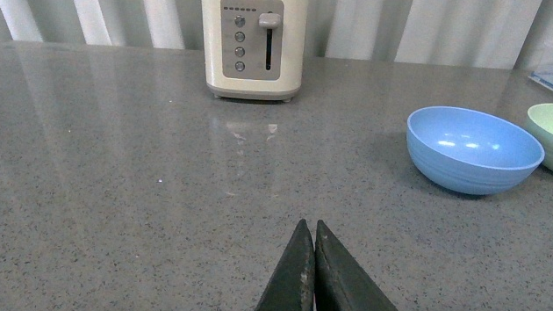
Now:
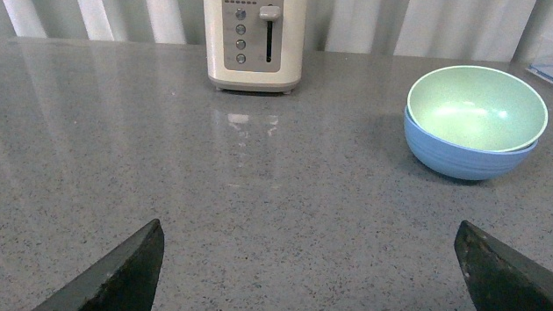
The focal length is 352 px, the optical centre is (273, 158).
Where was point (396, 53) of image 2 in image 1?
[397, 59]
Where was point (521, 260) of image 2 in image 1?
on the gripper
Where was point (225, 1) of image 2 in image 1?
[224, 8]
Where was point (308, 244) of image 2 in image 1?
hidden
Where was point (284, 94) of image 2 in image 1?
[284, 102]
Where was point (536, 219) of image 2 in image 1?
[543, 236]
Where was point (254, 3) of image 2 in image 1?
[254, 10]
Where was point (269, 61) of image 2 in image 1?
[268, 68]
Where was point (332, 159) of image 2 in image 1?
[332, 171]
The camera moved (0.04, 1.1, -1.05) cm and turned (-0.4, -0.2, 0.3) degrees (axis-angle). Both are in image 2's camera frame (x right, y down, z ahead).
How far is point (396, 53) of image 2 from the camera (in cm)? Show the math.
Same point in image 1: (397, 59)
Lens distortion: small
Corrected for the turn = (397, 59) rotated by (0.4, 0.2, -0.3) degrees = (398, 56)
Shift in y = 56 − 53 = 3 px, too small to triangulate
Depth by eye ≈ 78.6 cm
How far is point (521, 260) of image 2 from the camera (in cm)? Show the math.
Same point in image 1: it moves with the camera, so can't triangulate
Depth by eye ≈ 8.1 cm
